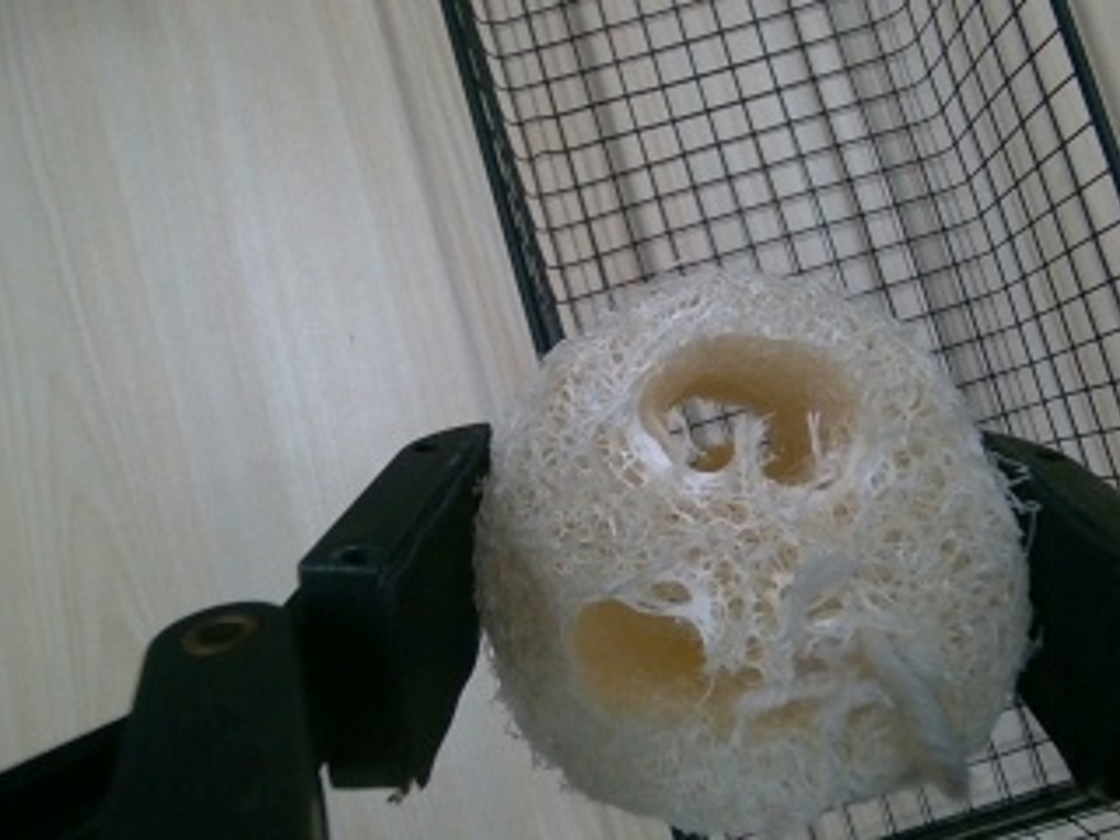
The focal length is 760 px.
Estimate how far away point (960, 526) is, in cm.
7.7
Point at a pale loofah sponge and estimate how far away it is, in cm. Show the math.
Location: (750, 596)
Edges: (479, 603), (1008, 497)
Size in the image = √((1008 - 479)² + (603 - 497)²) = 540 px
Physical size ≈ 5.7 cm
Depth = focal length · physical size / size in the image = 760 · 5.7 / 540 = 8.0 cm
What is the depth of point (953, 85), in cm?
26.4
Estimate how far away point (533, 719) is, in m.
0.080
